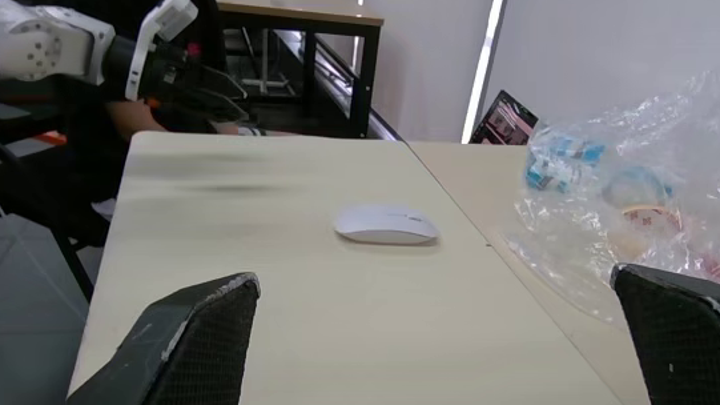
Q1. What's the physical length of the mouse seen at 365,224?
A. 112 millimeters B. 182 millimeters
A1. A.

